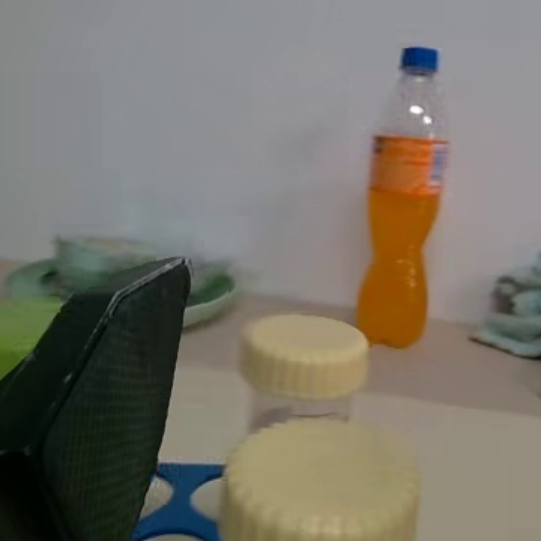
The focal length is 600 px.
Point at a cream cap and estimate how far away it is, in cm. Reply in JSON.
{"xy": [320, 492], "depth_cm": 9.7}
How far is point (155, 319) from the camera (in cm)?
8.5
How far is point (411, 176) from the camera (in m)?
0.48
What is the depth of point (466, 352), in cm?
51.4
